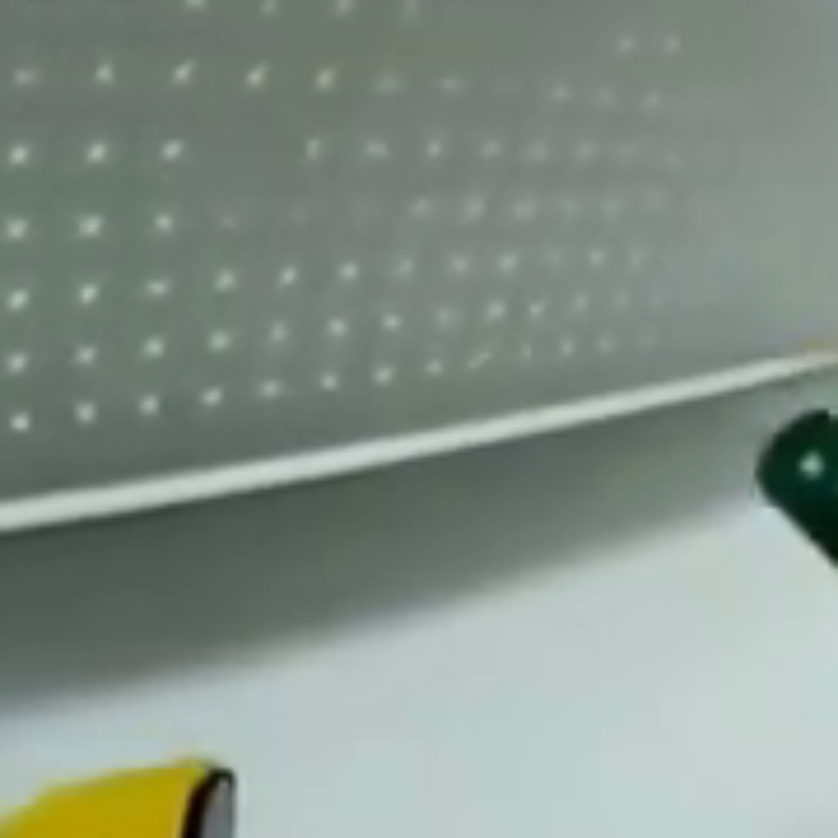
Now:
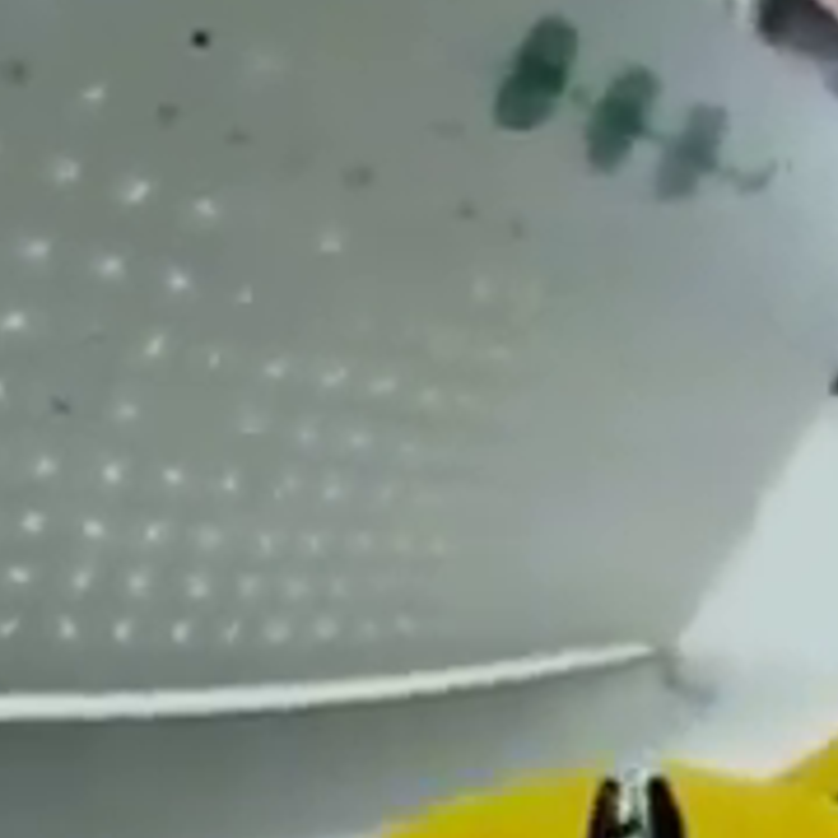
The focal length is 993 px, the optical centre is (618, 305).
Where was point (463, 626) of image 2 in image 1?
[653, 350]
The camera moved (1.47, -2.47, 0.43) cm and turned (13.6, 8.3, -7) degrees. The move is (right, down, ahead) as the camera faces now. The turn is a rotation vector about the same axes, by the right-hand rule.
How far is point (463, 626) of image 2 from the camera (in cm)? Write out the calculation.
In image 1: (653, 350)
Lens distortion: too large to triangulate
Estimated depth: about 50.3 cm
